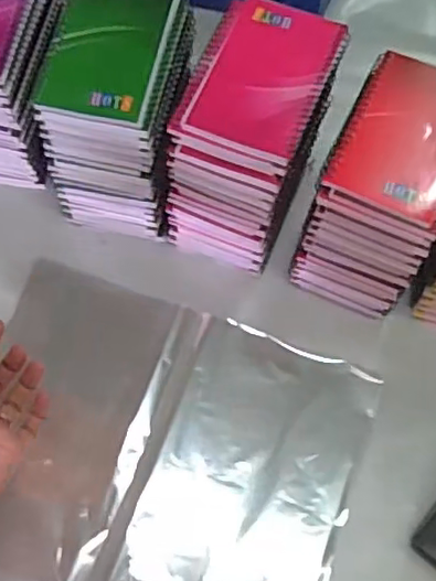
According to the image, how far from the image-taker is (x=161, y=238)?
0.612 m

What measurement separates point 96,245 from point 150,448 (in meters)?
0.193

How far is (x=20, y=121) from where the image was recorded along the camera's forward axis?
54.7cm

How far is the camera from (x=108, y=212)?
60.0cm

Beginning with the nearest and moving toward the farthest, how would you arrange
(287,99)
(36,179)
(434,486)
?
(287,99) → (434,486) → (36,179)

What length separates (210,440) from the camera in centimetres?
54.4

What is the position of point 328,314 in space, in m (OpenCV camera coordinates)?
(0.097, 0.022, 0.586)

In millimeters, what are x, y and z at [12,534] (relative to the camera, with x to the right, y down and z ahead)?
(-161, 191, 509)

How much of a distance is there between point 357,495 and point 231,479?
0.338 ft

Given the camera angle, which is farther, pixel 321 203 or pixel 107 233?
pixel 107 233

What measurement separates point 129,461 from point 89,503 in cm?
4.6

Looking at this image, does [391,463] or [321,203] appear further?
[391,463]

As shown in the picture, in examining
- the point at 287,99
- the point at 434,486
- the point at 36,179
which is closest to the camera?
the point at 287,99

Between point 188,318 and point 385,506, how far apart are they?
0.227 metres

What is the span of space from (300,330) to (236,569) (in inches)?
8.07

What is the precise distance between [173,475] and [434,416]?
0.736 ft

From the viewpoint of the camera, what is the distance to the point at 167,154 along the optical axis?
1.665 feet

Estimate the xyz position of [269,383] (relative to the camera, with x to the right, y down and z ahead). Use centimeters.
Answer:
(4.4, 8.0, 56.2)

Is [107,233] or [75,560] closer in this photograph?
[75,560]

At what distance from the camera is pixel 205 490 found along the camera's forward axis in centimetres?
52.8

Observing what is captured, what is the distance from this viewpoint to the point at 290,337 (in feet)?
1.890

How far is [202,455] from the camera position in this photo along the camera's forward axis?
53.8cm

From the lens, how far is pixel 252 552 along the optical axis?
508 mm
